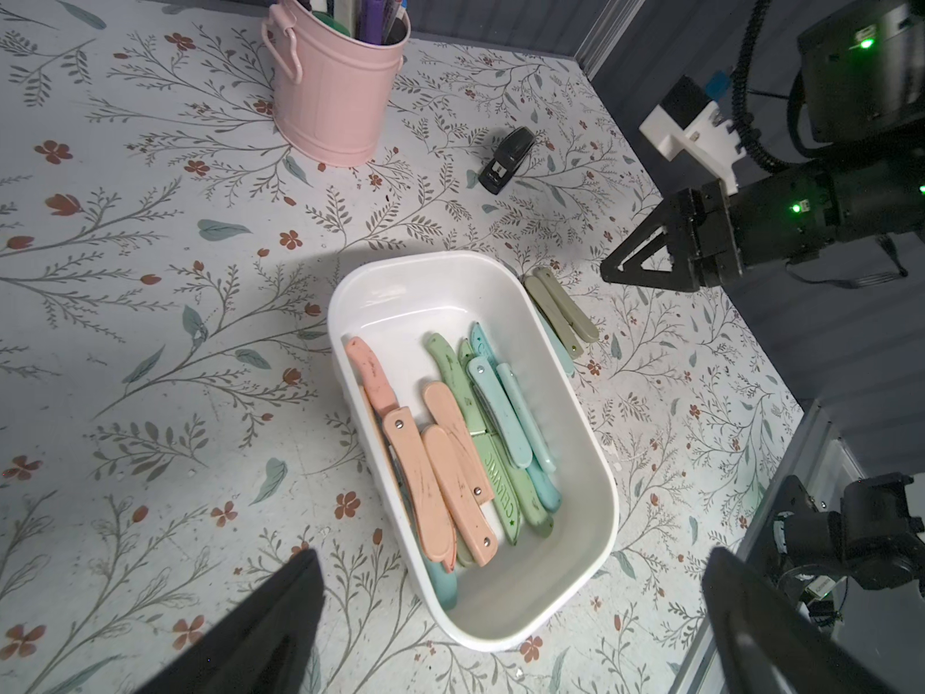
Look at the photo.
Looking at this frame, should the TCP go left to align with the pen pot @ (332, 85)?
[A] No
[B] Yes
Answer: [B] Yes
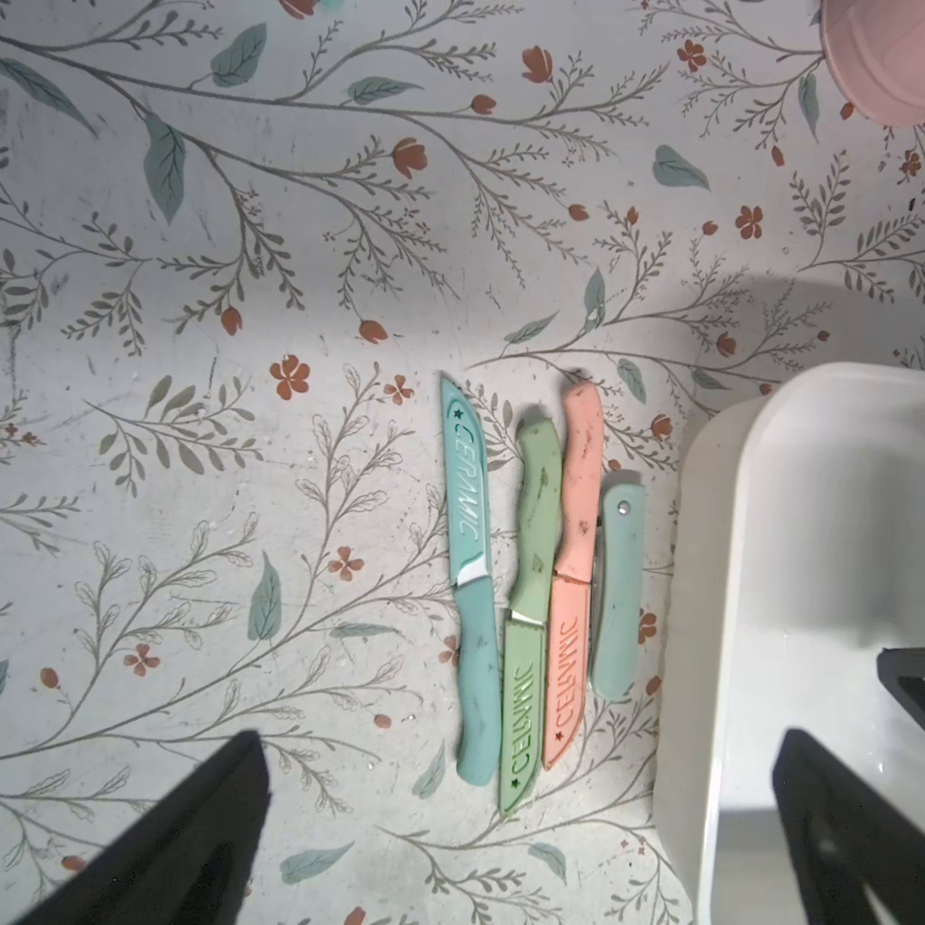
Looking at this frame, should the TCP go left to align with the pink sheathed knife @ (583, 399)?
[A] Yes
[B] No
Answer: [B] No
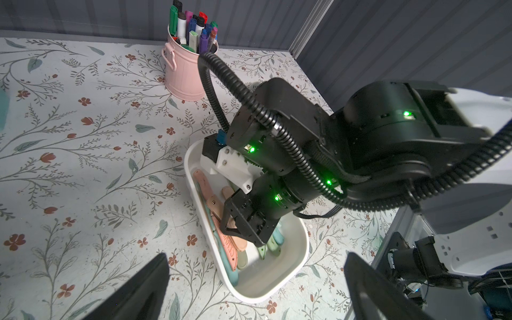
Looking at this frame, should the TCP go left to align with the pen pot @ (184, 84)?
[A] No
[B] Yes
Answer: [B] Yes
